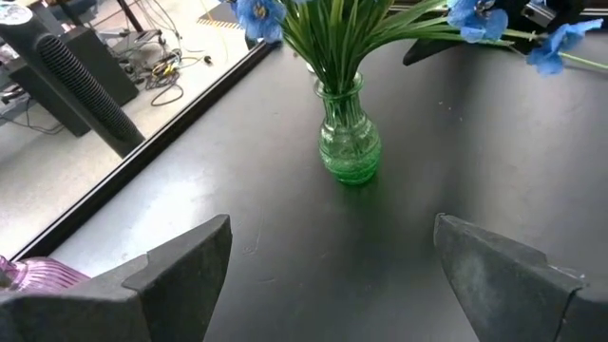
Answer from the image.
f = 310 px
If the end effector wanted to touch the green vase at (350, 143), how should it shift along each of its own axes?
right 3.5 centimeters / down 2.6 centimeters / forward 22.2 centimeters
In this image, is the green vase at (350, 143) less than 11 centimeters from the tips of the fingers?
no
